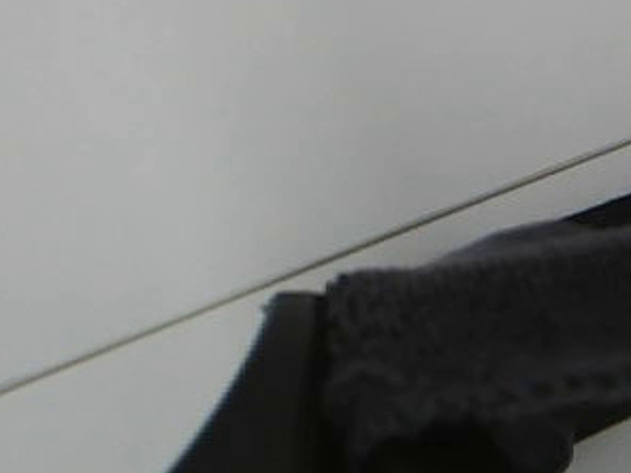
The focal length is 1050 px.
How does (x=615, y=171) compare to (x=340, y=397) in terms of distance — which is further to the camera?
(x=615, y=171)

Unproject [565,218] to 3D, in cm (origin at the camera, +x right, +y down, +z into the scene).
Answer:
(11.6, -0.8, 48.8)

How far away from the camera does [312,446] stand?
0.090 m

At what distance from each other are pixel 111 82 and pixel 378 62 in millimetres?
139

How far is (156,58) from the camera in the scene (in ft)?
1.779

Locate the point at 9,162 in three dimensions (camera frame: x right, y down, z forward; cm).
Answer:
(-15.3, -3.7, 53.1)

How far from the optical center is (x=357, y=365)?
0.100 m

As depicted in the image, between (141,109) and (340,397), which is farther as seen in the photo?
(141,109)

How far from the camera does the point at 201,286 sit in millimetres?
498

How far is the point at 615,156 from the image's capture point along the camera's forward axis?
0.496 metres

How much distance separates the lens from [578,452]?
45.5 centimetres

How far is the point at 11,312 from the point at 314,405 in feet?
1.421

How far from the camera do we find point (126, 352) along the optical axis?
0.492m

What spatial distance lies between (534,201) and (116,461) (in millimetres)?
220

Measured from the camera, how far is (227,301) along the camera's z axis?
1.631 ft

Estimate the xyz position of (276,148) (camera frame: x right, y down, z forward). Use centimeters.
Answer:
(-1.9, -4.3, 51.7)

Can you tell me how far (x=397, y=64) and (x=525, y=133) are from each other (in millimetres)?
73

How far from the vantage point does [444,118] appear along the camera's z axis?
0.512 meters

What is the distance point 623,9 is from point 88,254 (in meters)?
0.291

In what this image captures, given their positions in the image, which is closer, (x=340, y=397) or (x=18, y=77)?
(x=340, y=397)
